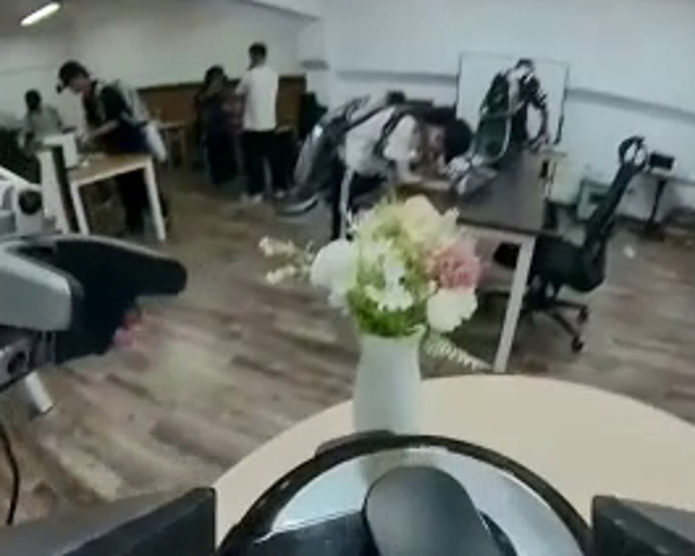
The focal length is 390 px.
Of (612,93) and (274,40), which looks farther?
(274,40)

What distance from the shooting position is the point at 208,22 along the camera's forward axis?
4.800 m

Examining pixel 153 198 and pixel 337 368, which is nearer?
pixel 337 368

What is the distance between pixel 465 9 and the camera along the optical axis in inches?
153.90

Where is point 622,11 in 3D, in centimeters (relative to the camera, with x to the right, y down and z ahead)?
(280.9, -290.3, 317.9)

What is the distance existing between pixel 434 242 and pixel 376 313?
92 millimetres

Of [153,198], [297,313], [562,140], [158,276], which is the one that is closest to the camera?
[158,276]

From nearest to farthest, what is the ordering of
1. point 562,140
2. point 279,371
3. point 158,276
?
point 158,276, point 279,371, point 562,140

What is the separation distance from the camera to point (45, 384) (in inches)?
68.60

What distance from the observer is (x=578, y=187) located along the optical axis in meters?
4.027

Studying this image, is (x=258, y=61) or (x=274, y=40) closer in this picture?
(x=258, y=61)

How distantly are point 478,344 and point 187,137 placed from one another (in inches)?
220.16

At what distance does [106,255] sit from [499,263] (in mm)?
2043

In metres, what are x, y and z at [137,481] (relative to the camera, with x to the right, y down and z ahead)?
(-0.787, 0.728, 1.276)

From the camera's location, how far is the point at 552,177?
4.073 m

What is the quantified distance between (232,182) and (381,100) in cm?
365.3

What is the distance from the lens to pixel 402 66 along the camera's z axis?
451.2cm

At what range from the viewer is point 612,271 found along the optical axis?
285.8 cm

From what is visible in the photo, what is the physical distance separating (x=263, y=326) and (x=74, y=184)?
5.903 feet

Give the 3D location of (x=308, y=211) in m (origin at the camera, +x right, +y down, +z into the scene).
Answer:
(-0.427, -0.721, 4.254)

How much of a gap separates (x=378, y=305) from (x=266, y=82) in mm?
4306

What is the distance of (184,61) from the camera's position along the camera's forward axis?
5.156m

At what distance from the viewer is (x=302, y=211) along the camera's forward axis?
422.4 cm
